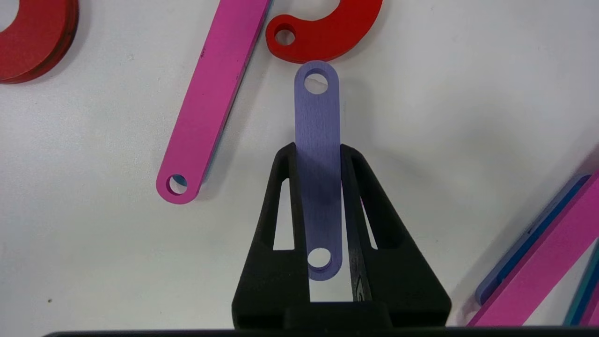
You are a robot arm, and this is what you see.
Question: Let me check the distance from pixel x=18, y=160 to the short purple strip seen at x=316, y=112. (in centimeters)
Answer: 14.6

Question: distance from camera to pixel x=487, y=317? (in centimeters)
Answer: 14.8

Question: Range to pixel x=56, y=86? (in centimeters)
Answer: 14.3

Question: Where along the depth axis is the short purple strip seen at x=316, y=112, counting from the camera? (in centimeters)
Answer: 12.0

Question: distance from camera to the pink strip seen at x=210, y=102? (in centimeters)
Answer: 13.7

